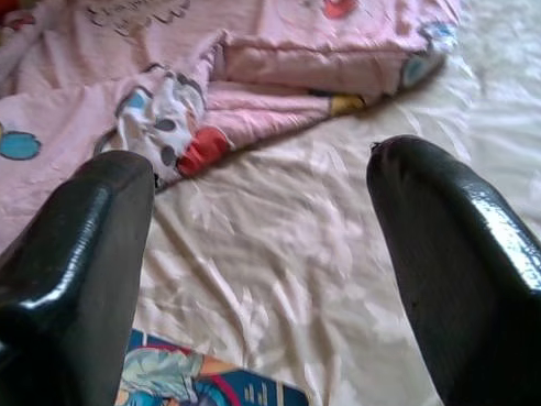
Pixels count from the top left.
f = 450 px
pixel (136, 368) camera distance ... 0.34 meters.
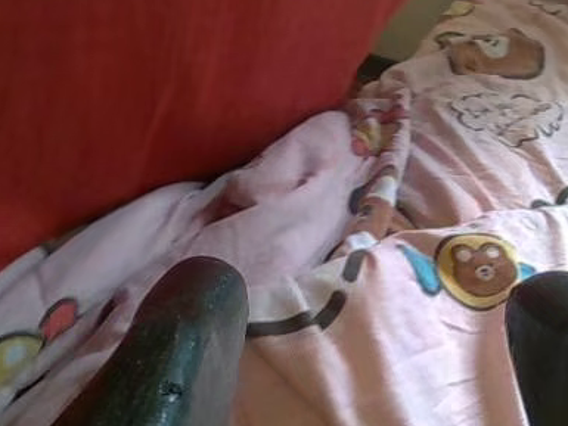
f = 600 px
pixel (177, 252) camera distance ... 0.43 meters.
